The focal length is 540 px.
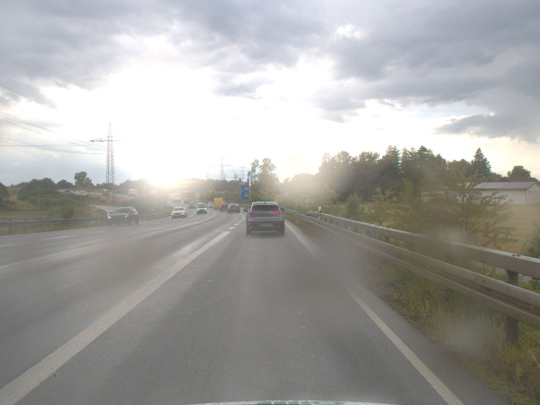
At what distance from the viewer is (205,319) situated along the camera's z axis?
7.01m

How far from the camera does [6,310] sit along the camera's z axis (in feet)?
25.1

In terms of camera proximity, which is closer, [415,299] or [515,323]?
[515,323]

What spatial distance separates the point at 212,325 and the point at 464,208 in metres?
27.4

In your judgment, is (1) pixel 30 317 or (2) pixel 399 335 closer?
(2) pixel 399 335

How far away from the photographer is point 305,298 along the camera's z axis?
8.50 meters

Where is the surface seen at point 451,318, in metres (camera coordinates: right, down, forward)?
(2.31, 1.40, 6.94)

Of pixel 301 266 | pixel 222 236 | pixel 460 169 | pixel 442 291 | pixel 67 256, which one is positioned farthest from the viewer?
pixel 460 169

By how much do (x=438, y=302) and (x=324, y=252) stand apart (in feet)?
27.1

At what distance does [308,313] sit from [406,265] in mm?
2409

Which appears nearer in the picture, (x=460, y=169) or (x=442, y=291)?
(x=442, y=291)

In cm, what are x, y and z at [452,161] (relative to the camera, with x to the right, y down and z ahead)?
(1055, -226, 3145)

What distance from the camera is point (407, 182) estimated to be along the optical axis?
4201 cm

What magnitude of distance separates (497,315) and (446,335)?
72 centimetres

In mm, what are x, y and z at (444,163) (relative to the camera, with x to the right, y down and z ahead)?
(10142, -2152, 31559)

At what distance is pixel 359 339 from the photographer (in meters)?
5.93

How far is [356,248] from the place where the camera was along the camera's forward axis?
13.6 m

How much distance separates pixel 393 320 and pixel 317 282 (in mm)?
3160

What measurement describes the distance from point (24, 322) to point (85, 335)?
3.90 feet

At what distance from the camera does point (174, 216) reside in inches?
2963

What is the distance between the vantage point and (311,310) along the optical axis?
766 centimetres

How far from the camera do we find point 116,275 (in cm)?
1110

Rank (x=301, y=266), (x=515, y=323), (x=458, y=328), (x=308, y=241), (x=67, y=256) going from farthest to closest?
(x=308, y=241), (x=67, y=256), (x=301, y=266), (x=458, y=328), (x=515, y=323)
